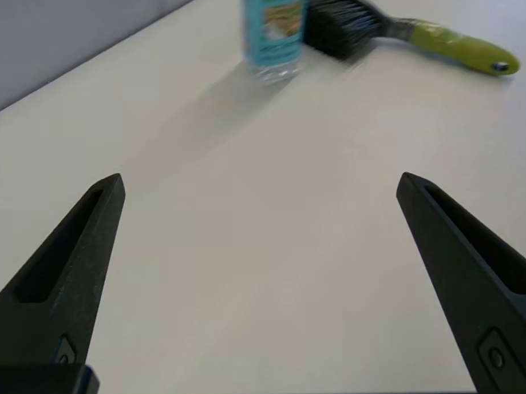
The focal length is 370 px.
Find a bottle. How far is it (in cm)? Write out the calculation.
Location: (274, 8)
Edge pixels: (242, 36), (302, 36)
Size in pixels = 302 - 242 = 60 px
Physical size: about 6.0 cm
Distance from the camera = focal length * physical size / size in pixels = 370 * 6.0 / 60 = 37.0 cm
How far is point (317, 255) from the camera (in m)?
0.289
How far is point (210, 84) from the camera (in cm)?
40.7
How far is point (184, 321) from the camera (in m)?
0.265
